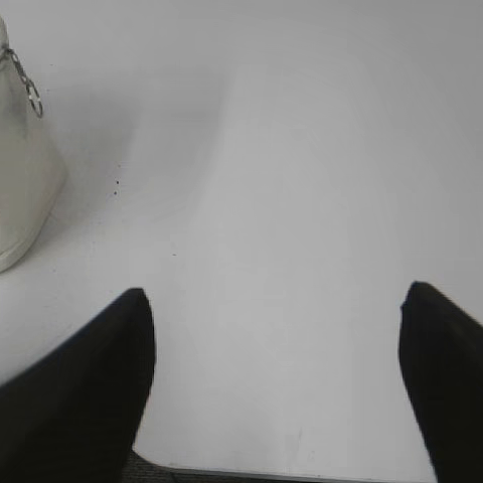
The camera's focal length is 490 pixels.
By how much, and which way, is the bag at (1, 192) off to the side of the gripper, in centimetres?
left by 18.7 centimetres
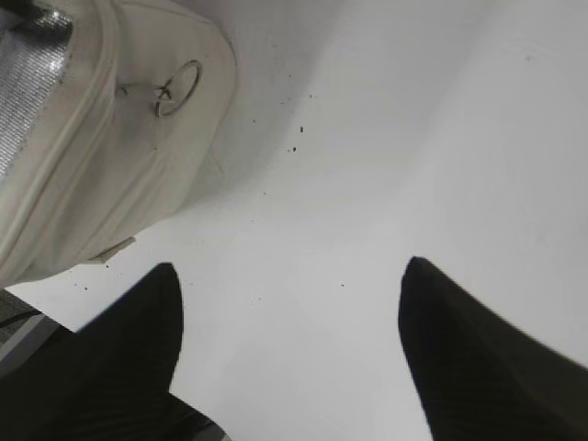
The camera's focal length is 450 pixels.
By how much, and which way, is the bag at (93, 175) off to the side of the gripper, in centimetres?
left by 7.7 centimetres
